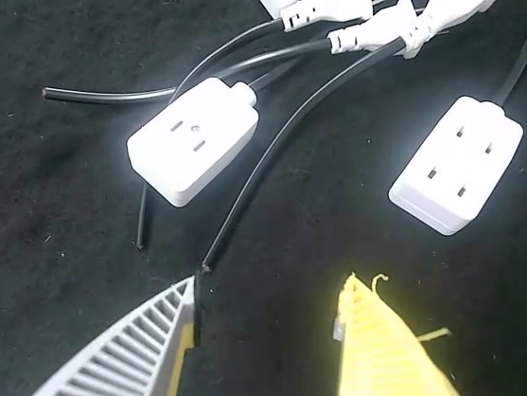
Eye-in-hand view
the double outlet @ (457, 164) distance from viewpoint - 6in
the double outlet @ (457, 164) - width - 1in
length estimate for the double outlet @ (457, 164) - 2in
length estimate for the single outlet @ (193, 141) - 2in
